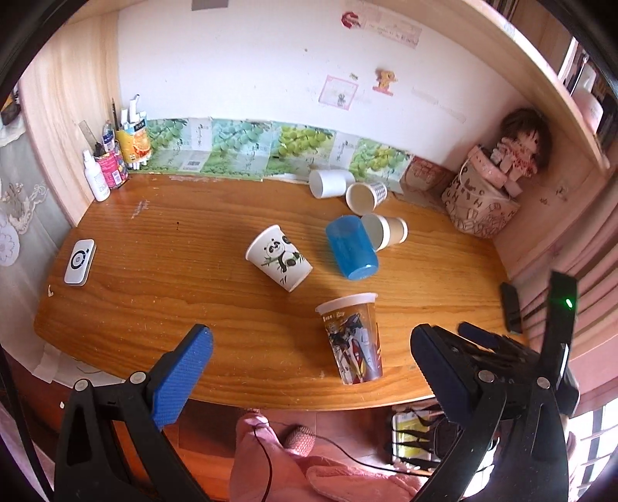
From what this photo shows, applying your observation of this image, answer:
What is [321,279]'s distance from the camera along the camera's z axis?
39.3 cm

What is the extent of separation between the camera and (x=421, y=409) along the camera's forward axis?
0.807 meters

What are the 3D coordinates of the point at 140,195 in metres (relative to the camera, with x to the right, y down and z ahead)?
(-0.374, -0.138, 0.413)

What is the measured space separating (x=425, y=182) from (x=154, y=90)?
769 millimetres

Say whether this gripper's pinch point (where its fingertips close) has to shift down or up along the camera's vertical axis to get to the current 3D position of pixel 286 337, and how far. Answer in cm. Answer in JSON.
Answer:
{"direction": "down", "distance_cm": 7.8}

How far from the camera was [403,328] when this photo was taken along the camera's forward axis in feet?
1.217

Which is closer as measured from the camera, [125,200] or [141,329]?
[141,329]

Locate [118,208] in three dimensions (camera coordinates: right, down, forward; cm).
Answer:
(-41.4, -10.8, 38.4)

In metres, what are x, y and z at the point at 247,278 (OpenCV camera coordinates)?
(-0.098, 0.032, 0.366)

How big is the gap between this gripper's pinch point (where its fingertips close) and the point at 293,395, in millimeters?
213

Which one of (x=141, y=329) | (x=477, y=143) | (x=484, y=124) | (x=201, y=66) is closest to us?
(x=141, y=329)

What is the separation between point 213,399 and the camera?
25.4cm

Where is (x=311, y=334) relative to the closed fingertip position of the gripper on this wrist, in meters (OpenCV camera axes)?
(0.002, 0.077, 0.206)

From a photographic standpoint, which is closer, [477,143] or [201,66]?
[201,66]

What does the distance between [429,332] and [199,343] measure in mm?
103

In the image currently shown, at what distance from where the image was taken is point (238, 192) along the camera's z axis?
0.468 meters

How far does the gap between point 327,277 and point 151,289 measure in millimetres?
294

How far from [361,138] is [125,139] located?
0.566 m

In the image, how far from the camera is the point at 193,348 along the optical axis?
0.088 m

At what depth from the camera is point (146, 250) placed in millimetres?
350

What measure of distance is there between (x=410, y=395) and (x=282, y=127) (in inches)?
23.58

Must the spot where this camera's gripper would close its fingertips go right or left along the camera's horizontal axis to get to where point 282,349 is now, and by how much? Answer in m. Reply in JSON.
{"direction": "left", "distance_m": 0.037}

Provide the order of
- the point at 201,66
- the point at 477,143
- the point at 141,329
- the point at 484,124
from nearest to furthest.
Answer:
1. the point at 141,329
2. the point at 201,66
3. the point at 484,124
4. the point at 477,143

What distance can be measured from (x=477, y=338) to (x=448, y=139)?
0.518 m

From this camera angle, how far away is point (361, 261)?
0.367m

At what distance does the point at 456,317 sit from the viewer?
16.03 inches

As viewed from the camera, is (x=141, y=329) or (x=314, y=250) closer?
(x=141, y=329)
